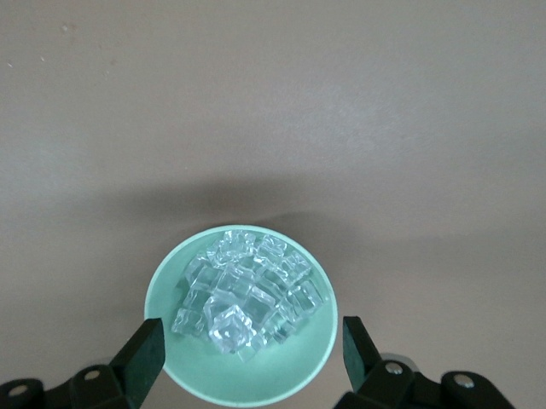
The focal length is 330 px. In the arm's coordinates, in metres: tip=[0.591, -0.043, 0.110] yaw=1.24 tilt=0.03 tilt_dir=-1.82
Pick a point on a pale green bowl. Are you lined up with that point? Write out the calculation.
Pale green bowl: at (224, 381)
Going straight down, the gripper lands at: (262, 272)
Gap right in the image ≈ -0.031 m
Gap up in the image ≈ -0.083 m
Image right, in the arm's axes = (cos(yaw), sin(yaw)) = (cos(1.24), sin(1.24)) = (0.325, 0.946)
Image up, in the arm's axes = (-sin(yaw), cos(yaw)) = (-0.946, 0.325)
Move = gap right × image right + gap up × image up = -0.031 × (0.325, 0.946) + (-0.083) × (-0.946, 0.325) = (0.068, -0.056) m
Target = tip + move = (0.591, -0.043) + (0.068, -0.056) = (0.659, -0.099) m
Distance to move = √(0.068² + (-0.056)²) = 0.088 m
Lined up (within 0.02 m)? 0.088 ≥ 0.02, so no
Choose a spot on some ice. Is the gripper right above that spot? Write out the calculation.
Ice: at (230, 332)
Going straight down, the gripper lands at: (262, 272)
Gap right in the image ≈ -0.026 m
Gap up in the image ≈ -0.049 m
Image right, in the arm's axes = (cos(yaw), sin(yaw)) = (cos(1.24), sin(1.24)) = (0.325, 0.946)
Image up, in the arm's axes = (-sin(yaw), cos(yaw)) = (-0.946, 0.325)
Move = gap right × image right + gap up × image up = -0.026 × (0.325, 0.946) + (-0.049) × (-0.946, 0.325) = (0.038, -0.041) m
Target = tip + move = (0.591, -0.043) + (0.038, -0.041) = (0.629, -0.084) m
Distance to move = √(0.038² + (-0.041)²) = 0.056 m
Lined up (within 0.02 m)? 0.056 ≥ 0.02, so no
